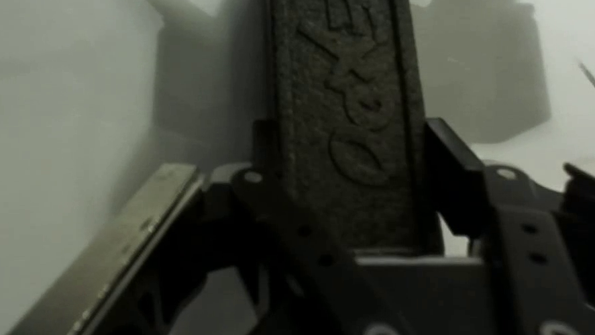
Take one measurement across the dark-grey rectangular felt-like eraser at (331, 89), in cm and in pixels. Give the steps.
Actual size ≈ 4.8 cm
Edges: (272, 97), (419, 78)
Size in pixels = √((419 − 272)² + (97 − 78)²) = 148 px
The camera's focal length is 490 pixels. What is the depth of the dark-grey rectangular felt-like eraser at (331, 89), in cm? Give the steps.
Depth = focal length × actual size ÷ size in pixels = 490 × 4.8 ÷ 148 = 15.9 cm
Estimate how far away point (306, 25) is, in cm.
16.3
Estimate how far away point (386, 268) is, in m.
0.095
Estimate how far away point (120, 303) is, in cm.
8.3
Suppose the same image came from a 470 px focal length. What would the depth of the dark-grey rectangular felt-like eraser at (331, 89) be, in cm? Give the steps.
Depth = focal length × actual size ÷ size in pixels = 470 × 4.8 ÷ 148 = 15.2 cm
